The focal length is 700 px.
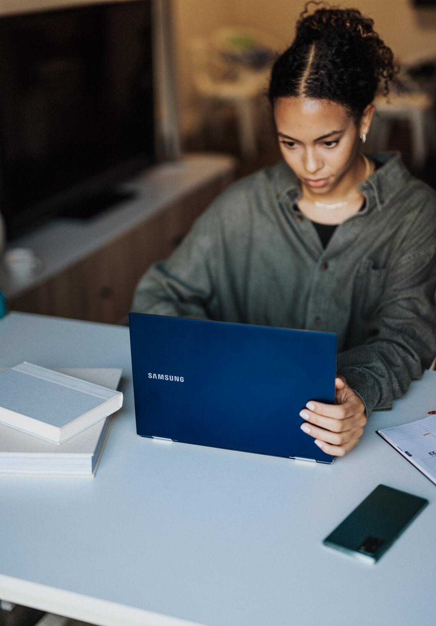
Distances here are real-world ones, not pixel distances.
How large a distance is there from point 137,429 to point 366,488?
37 cm

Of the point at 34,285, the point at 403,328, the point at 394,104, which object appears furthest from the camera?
the point at 394,104

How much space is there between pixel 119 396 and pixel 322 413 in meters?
0.34

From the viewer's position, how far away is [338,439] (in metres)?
1.03

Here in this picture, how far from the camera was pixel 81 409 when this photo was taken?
1078 millimetres

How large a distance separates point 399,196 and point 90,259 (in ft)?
4.77

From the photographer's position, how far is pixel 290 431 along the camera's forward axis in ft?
3.42

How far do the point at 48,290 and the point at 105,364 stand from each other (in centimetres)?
120

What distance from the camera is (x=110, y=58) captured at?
3088mm

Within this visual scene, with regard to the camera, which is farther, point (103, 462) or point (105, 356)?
point (105, 356)

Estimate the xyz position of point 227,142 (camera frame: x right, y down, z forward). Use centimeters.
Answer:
(9, -153, 630)

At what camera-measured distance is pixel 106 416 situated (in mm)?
1116

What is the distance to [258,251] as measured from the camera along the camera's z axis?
1.68 metres

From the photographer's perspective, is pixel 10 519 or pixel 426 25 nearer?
pixel 10 519

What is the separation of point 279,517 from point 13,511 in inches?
14.5

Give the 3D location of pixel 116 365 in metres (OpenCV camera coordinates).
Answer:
(-0.20, 0.10, 1.35)

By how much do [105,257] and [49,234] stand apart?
9.3 inches

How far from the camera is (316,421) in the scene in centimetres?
101

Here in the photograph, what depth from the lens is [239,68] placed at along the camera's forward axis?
6.28 meters

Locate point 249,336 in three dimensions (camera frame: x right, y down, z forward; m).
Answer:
(0.04, 0.03, 0.99)

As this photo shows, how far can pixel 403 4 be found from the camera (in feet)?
23.6

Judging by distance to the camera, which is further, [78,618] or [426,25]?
[426,25]

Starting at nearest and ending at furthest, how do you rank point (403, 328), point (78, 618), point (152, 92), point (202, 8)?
point (78, 618), point (403, 328), point (152, 92), point (202, 8)
